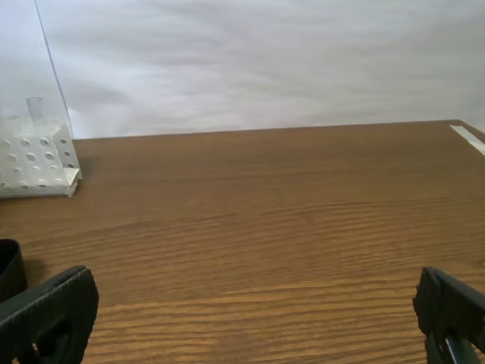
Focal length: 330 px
So is the rack located at (3, 157) left of the fingers, or right of them?
Left.
Still short of the rack located at (3, 157) after the jaws advance 4 inches straight ahead?
Yes.
